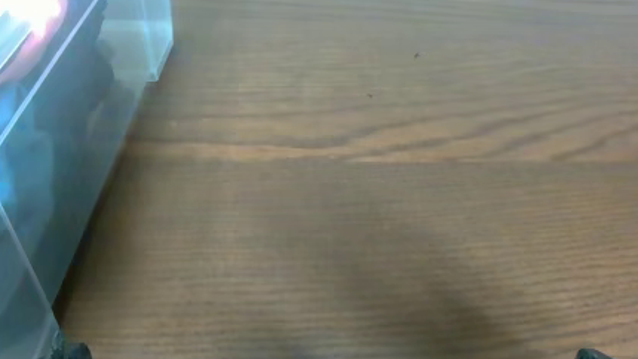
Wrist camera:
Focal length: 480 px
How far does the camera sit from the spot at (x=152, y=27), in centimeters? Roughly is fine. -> Approximately 36 centimeters
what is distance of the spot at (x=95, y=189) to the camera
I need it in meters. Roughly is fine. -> Approximately 0.29 meters
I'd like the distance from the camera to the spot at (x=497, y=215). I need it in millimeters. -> Approximately 288 millimeters
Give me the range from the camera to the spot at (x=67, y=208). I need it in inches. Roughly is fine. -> Approximately 10 inches
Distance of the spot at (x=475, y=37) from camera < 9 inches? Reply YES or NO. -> NO
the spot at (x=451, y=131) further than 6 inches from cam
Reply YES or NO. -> YES
